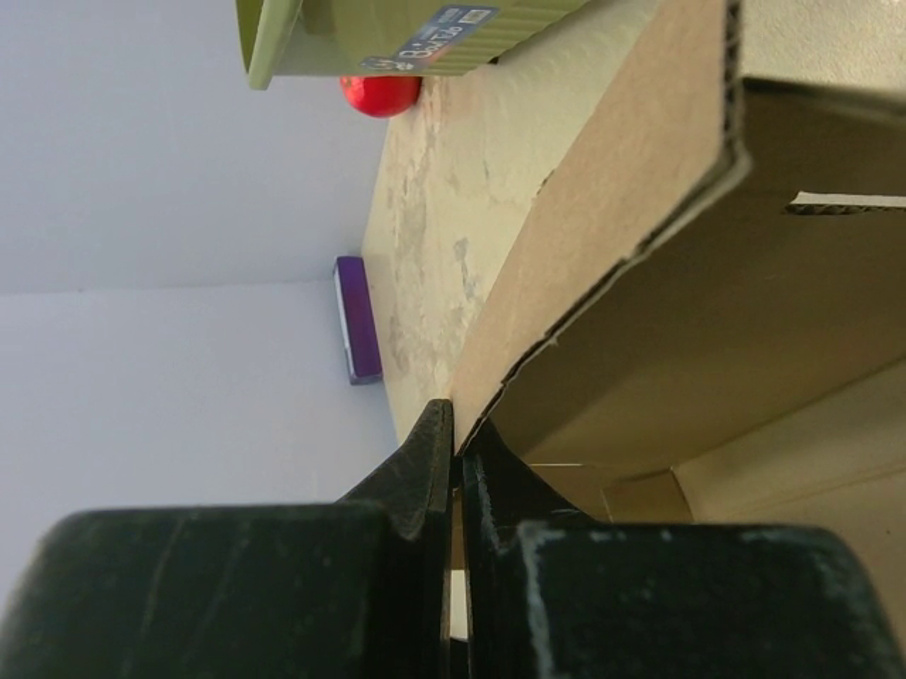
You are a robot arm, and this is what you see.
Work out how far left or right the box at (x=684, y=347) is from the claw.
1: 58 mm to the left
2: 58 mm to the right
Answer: 2
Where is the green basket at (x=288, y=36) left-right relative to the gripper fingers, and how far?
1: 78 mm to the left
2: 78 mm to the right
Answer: 1
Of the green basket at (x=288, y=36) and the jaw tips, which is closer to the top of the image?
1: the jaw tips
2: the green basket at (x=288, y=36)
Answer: 2
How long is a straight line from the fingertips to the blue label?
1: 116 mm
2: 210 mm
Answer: 2
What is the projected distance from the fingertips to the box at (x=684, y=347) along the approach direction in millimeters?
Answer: 9 mm
